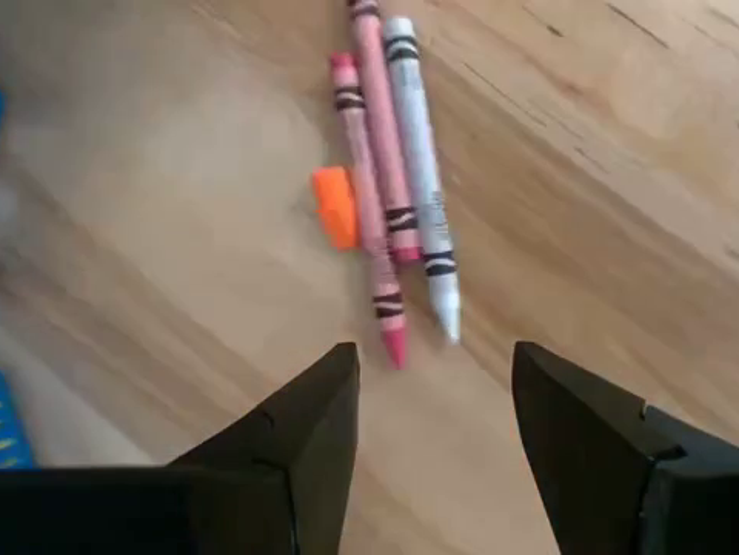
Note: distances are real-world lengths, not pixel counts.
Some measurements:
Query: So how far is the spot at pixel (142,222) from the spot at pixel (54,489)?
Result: approximately 15.5 cm
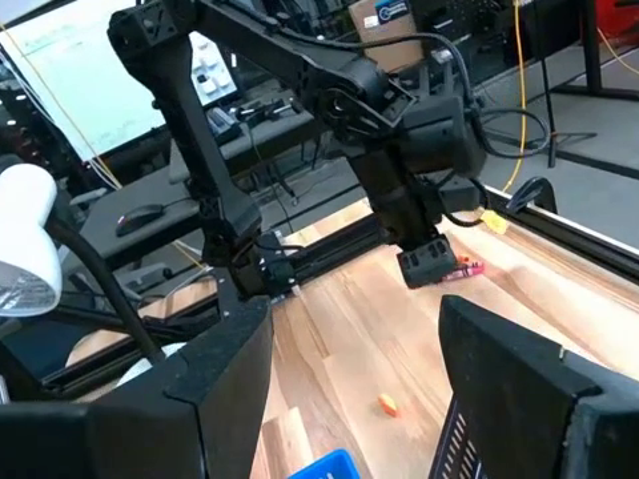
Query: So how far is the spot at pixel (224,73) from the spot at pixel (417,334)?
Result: approximately 271.6 cm
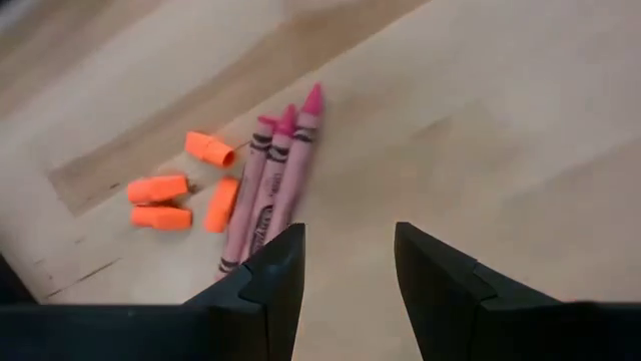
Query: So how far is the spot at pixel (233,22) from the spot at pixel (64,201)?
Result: approximately 12.2 cm
